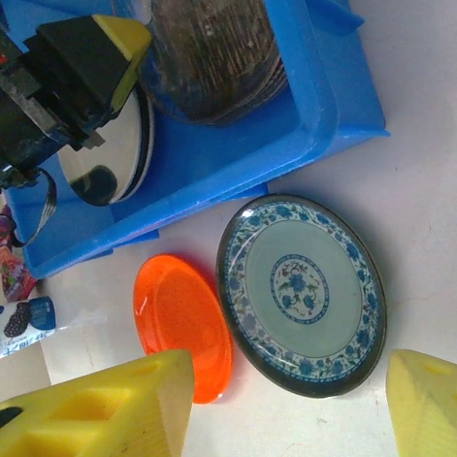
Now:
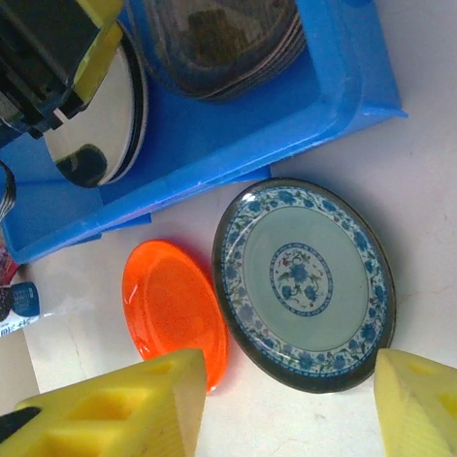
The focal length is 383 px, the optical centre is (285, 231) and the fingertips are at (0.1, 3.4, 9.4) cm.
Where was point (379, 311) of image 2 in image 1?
[372, 318]
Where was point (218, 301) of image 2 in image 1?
[223, 311]
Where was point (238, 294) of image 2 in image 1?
[241, 304]
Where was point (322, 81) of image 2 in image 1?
[301, 111]
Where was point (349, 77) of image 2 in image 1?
[323, 108]
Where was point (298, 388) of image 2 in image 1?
[300, 393]
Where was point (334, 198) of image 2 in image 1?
[326, 212]
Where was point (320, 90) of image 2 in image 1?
[300, 119]
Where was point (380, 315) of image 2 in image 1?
[373, 322]
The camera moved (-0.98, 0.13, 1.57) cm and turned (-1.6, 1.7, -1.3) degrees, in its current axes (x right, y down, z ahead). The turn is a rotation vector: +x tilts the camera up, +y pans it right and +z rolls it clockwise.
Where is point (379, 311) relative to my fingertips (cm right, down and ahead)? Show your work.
In image 1: (372, 318)
Lens distortion: small
With the camera's turn undone = (372, 318) rotated by (1.6, -1.7, 1.3) degrees = (358, 308)
Parallax in x = 358 - 379 = -21 px
Pixels from centre = 358 - 285 = 73 px
Depth = (focal length * move right - pixels from centre * move ahead) / parallax = (383 * (-0.98) - 73 * 1.57) / (-21) = (-375.34 - 114.61) / (-21) = -489.95 / (-21) = 23.3 cm
Right of the camera = (x - centre x) * depth / focal length = (379 - 285) * 23.3 / 383 = 5.7 cm
Down from the camera = (y - centre y) * depth / focal length = (311 - 231) * 23.3 / 383 = 4.9 cm
Offset = (right, down, depth) - fingertips = (5.7, 4.9, 23.3) - (0.1, 3.4, 9.4) = (5.6, 1.5, 13.9) cm
If I closed now, would that point be between the fingertips? no
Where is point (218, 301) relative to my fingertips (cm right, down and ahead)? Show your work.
In image 1: (223, 311)
Lens distortion: small
With the camera's turn undone = (223, 311) rotated by (1.6, -1.7, 1.3) degrees = (210, 299)
Parallax in x = 210 - 218 = -8 px, too small to triangulate
Depth: about 30.4 cm
Right of the camera = (x - centre x) * depth / focal length = (218 - 285) * 30.4 / 383 = -5.3 cm
Down from the camera = (y - centre y) * depth / focal length = (301 - 231) * 30.4 / 383 = 5.6 cm
Offset = (right, down, depth) - fingertips = (-5.3, 5.6, 30.4) - (0.1, 3.4, 9.4) = (-5.4, 2.2, 21.0) cm
If I closed now, would that point be between the fingertips? no
